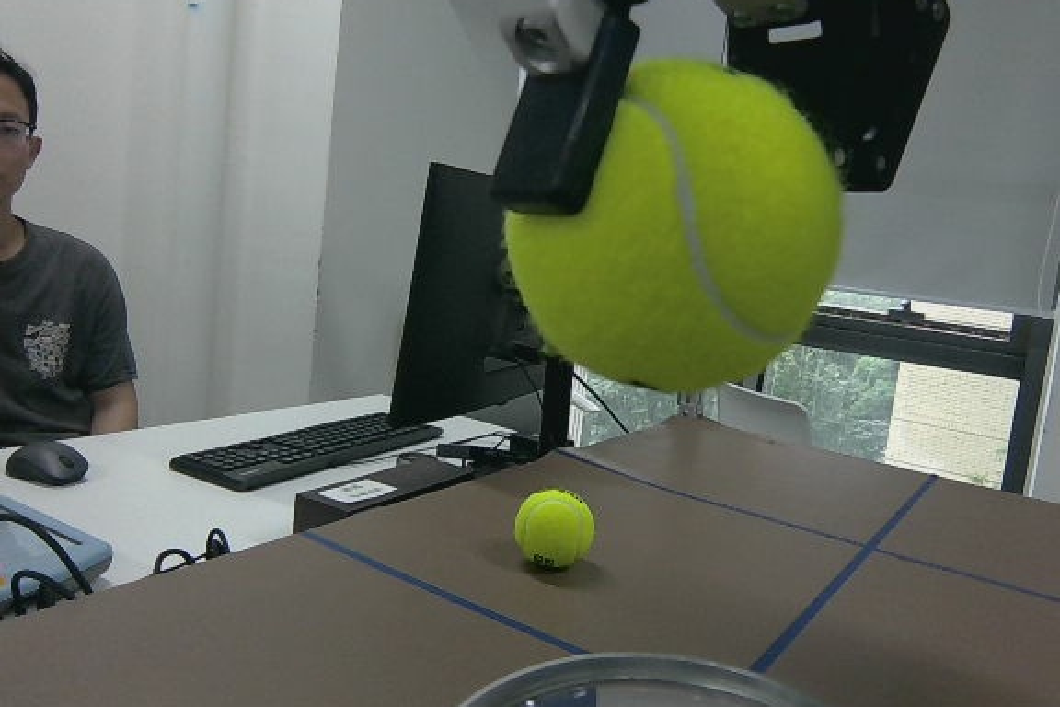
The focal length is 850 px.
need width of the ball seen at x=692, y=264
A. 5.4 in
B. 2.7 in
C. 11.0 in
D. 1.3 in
B.
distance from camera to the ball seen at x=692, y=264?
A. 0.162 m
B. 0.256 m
A.
